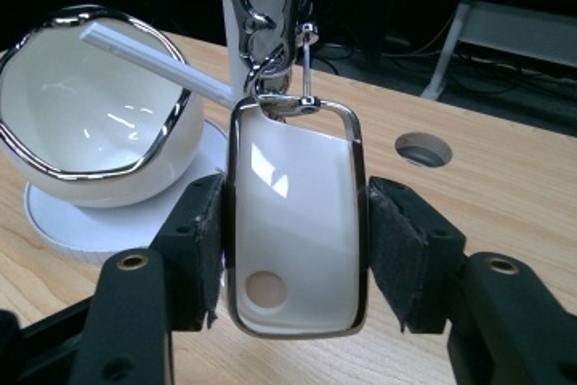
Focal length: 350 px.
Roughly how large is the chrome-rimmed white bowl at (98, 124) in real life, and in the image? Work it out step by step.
Actual span ≈ 13.1 cm
Edges: (32, 30), (164, 189)
Span in the image = sqrt((164 - 32)^2 + (189 - 30)^2) = 207 px
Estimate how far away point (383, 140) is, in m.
0.326
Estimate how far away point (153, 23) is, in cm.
137.0
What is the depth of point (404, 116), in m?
0.352
